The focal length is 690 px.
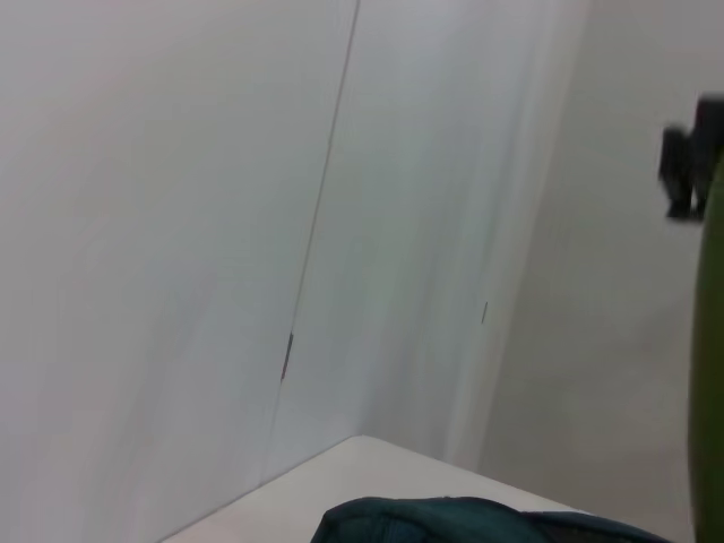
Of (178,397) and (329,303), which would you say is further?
(329,303)

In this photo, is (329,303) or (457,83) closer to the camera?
(329,303)

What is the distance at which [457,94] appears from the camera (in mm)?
845

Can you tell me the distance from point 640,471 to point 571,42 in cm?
93.0

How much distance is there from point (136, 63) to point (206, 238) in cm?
12.8

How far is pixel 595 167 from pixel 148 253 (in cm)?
132.5

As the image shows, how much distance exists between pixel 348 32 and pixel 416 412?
2.084 ft

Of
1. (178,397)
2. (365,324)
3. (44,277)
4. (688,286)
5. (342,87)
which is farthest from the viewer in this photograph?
(688,286)

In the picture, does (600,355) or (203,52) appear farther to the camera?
(600,355)

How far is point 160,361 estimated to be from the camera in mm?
452

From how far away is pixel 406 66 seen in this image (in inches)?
27.14

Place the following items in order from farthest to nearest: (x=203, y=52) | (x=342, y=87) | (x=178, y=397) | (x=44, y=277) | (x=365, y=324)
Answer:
(x=365, y=324) → (x=342, y=87) → (x=178, y=397) → (x=203, y=52) → (x=44, y=277)

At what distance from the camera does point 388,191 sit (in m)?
0.728

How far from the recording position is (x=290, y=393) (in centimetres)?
63.7

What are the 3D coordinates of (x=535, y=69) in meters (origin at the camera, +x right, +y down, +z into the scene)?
(0.309, -0.351, 1.184)

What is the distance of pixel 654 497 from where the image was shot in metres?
1.511

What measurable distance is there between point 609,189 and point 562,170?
11.0 cm

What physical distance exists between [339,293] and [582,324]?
1035 mm

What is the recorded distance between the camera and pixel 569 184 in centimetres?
156.9

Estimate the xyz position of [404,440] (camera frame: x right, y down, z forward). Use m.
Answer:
(0.075, 0.248, 1.033)

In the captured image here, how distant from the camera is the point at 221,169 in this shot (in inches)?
18.07

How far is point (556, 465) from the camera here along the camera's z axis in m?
1.604

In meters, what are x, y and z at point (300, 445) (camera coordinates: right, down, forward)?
(-0.054, 0.170, 0.689)
